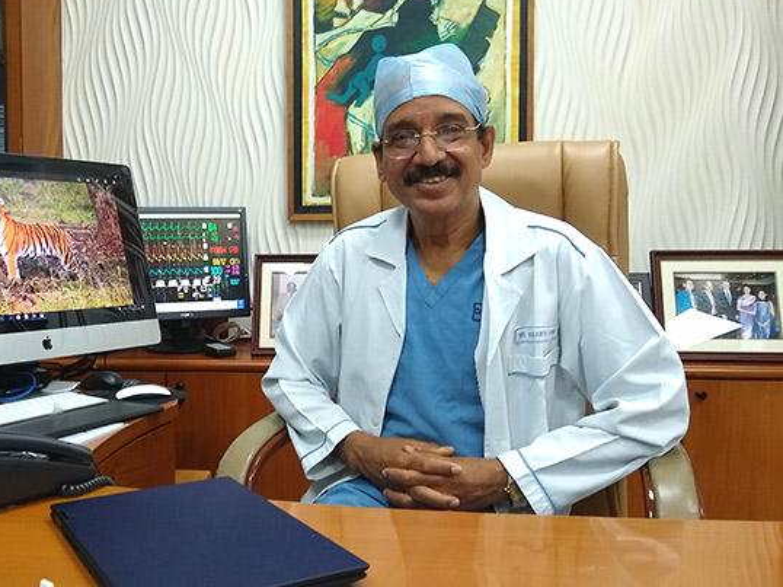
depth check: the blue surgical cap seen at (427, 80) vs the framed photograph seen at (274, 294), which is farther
the framed photograph
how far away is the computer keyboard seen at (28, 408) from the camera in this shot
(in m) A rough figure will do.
1.8m
